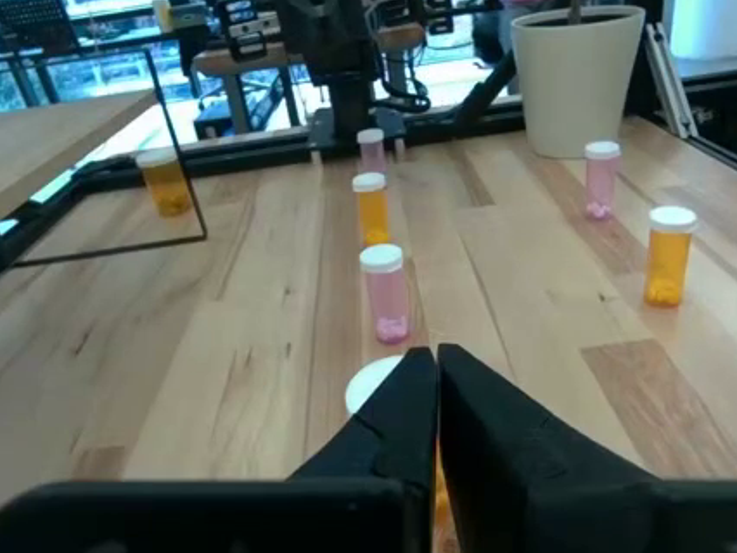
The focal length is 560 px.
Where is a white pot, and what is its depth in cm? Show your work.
Location: (575, 59)
Endpoints: (520, 87), (629, 79)
Span in the image = √((629 − 520)² + (87 − 79)²) = 109 px
Real span ≈ 11.1 cm
Distance = focal length × real span / span in the image = 560 × 11.1 / 109 = 57.0 cm
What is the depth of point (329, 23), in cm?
48.1
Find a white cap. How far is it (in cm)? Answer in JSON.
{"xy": [360, 381], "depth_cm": 23.8}
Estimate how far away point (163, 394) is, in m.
0.353
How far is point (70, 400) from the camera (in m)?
0.361
